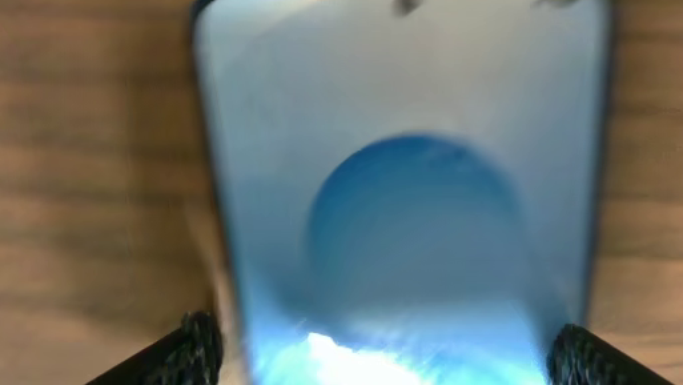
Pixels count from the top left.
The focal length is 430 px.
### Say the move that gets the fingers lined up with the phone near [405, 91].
Right 1 cm, up 5 cm

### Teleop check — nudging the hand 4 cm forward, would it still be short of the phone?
No

